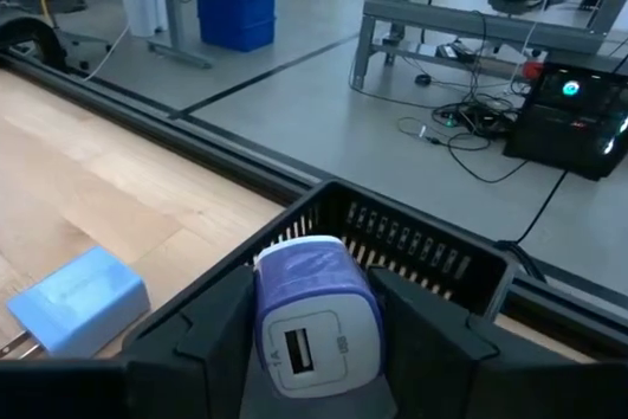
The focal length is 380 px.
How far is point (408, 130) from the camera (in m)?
2.118
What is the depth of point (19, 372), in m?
0.034
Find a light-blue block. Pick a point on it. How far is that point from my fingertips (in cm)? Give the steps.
Where the fingertips would meet: pixel (310, 280), depth ≈ 10.9 cm
Light-blue block: pixel (77, 308), depth ≈ 19.5 cm
Forward = object depth − fingertip depth = 19.5 − 10.9 = 8.6 cm
Right of the fingertips ≈ -11.1 cm
Down from the fingertips ≈ 2.9 cm
Distance = √(forward² + right² + down²) = √(8.6² + (-11.1)² + 2.9²) = 14.3 cm
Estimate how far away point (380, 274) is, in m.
0.097
